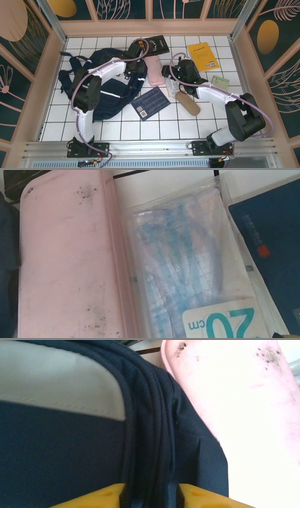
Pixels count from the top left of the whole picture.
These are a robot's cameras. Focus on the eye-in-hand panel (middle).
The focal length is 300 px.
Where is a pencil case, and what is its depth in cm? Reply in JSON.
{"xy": [75, 284], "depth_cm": 21.2}
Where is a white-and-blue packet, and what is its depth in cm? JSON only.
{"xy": [200, 284], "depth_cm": 20.7}
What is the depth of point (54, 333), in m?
0.207
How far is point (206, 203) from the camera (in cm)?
22.8
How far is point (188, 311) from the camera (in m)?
0.202
